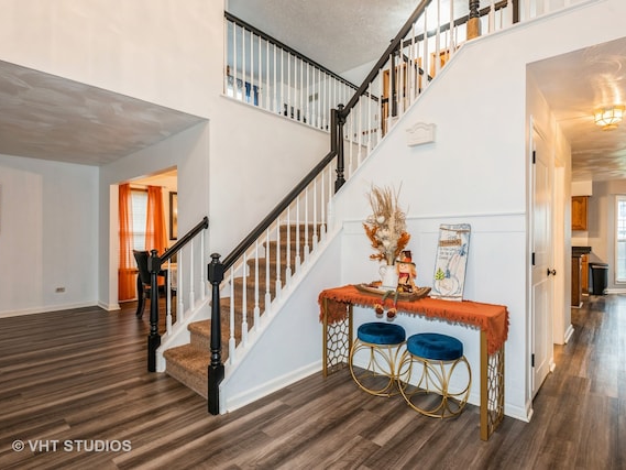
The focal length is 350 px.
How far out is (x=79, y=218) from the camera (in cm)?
642

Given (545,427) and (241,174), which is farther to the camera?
(241,174)

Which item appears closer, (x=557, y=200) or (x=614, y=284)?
(x=557, y=200)

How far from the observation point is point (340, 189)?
369cm

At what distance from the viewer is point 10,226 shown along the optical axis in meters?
5.72

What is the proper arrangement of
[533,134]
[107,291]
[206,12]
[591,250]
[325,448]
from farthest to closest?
1. [591,250]
2. [107,291]
3. [206,12]
4. [533,134]
5. [325,448]

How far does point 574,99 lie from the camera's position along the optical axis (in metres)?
2.89

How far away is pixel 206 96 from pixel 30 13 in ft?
4.87

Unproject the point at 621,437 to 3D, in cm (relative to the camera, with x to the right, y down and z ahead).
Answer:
(203, 133, 220)

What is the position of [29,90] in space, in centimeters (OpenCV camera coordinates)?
(-252, -128, 320)

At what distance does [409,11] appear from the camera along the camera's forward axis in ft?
16.1

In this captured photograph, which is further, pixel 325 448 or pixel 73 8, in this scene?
pixel 73 8

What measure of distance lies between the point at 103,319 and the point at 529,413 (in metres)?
5.66

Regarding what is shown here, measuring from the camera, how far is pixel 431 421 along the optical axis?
8.02 feet

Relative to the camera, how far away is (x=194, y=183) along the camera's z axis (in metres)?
4.05

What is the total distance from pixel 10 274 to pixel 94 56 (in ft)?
14.7

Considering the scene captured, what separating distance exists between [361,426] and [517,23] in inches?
121

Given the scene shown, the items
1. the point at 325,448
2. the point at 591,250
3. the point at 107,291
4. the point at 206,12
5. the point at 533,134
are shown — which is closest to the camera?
the point at 325,448

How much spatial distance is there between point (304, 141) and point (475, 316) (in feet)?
11.3

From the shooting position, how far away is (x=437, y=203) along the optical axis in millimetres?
2889

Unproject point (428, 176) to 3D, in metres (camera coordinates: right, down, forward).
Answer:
(1.00, -0.50, 2.95)

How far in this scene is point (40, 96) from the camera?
10.9 feet

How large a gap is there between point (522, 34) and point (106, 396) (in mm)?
4223
